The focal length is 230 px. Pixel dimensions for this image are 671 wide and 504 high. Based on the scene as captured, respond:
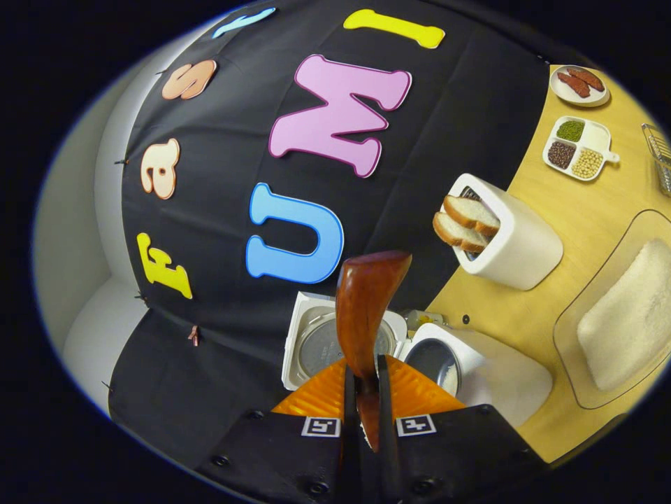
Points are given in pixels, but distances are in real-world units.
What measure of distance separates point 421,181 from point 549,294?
44.0 cm

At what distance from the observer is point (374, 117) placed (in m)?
0.460

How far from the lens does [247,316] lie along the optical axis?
2.656 feet

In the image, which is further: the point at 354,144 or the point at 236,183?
the point at 236,183

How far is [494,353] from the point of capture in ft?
0.791

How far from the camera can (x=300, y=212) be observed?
2.076ft

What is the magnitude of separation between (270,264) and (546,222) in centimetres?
77.8

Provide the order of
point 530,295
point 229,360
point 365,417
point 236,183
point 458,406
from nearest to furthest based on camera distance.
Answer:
point 458,406 → point 365,417 → point 530,295 → point 236,183 → point 229,360

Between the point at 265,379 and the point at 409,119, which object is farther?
the point at 265,379

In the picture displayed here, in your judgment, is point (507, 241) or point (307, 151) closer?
point (507, 241)

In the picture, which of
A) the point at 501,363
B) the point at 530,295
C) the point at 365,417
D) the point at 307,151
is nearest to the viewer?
the point at 365,417

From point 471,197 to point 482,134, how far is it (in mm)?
284

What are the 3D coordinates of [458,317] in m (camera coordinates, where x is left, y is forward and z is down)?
(-0.331, 0.516, 0.203)

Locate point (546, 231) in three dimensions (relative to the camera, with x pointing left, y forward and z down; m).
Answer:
(-0.323, 0.228, -0.040)

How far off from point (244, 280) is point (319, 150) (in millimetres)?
553

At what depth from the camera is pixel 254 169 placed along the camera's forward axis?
579 mm

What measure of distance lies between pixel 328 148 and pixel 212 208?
0.438 m

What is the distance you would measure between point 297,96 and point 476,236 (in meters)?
0.569

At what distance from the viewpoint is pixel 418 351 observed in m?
0.390

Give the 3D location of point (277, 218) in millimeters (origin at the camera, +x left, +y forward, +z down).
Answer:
(177, 650, -115)

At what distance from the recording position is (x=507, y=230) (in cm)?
23.9

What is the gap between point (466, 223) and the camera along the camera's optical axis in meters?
0.292

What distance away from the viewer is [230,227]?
2.241 ft
